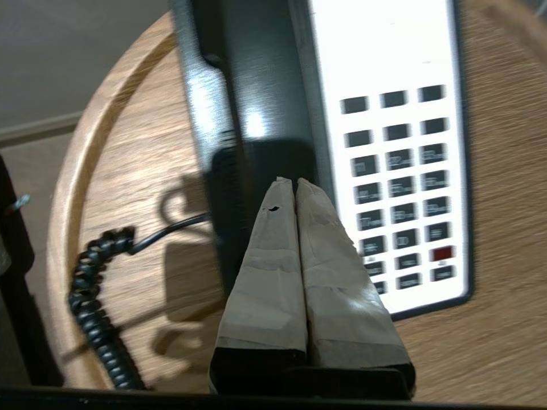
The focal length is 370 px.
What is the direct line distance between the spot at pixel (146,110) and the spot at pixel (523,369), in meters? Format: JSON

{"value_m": 0.327}

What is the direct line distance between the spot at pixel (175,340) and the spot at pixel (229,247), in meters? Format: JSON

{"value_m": 0.081}

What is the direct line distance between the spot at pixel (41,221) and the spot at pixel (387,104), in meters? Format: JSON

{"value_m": 0.795}

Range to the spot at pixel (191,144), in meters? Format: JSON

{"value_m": 0.227}

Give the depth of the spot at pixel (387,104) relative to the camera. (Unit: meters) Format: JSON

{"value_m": 0.200}

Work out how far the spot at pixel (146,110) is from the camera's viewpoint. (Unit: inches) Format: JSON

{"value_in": 8.8}

